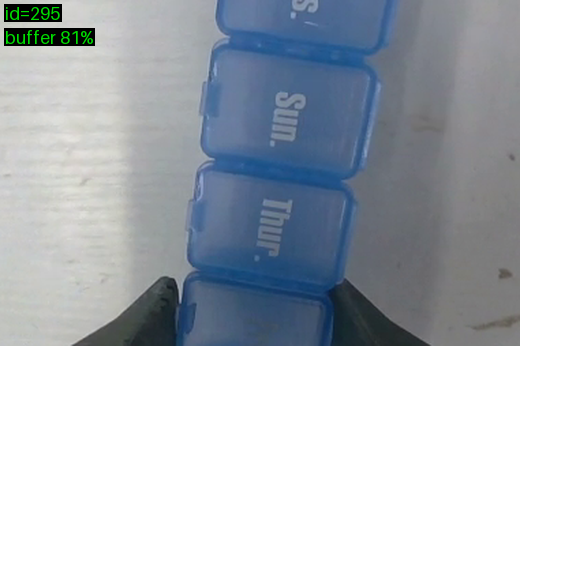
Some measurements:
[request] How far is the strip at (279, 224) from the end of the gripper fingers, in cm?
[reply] 2.8 cm
